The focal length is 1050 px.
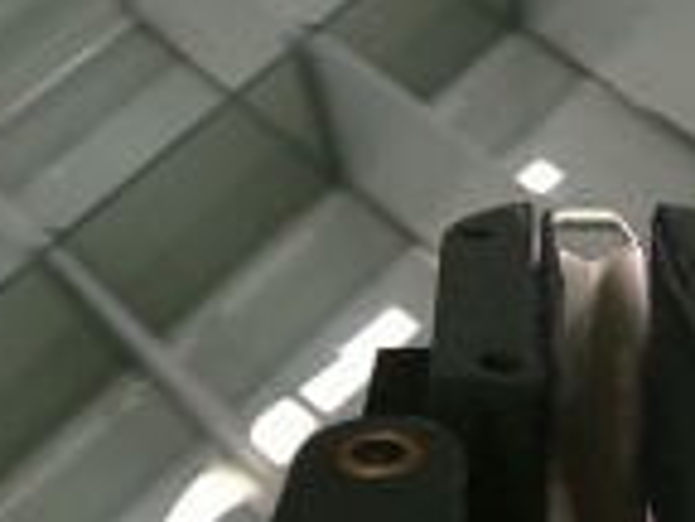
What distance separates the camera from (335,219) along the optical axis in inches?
7.60

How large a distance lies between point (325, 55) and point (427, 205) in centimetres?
3.0

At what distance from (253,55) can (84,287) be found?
58mm

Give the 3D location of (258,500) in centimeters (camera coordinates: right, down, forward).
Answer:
(-1.4, 3.8, 17.1)

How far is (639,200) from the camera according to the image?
185 millimetres

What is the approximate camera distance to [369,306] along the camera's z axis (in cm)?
18.4

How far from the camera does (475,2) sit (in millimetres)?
191

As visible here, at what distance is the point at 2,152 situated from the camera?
213mm

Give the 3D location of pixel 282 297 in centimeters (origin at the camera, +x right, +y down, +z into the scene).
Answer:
(-1.1, 0.6, 18.7)

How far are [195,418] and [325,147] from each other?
0.05 m

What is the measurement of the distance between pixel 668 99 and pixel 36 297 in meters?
0.11

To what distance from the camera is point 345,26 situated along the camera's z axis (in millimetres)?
167

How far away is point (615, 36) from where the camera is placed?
0.18 meters

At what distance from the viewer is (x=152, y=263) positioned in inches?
6.68

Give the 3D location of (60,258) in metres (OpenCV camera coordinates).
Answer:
(-0.037, 0.000, 0.149)

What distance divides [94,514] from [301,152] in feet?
0.22

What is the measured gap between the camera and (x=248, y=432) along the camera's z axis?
0.18 m

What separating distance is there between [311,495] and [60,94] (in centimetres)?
16.9
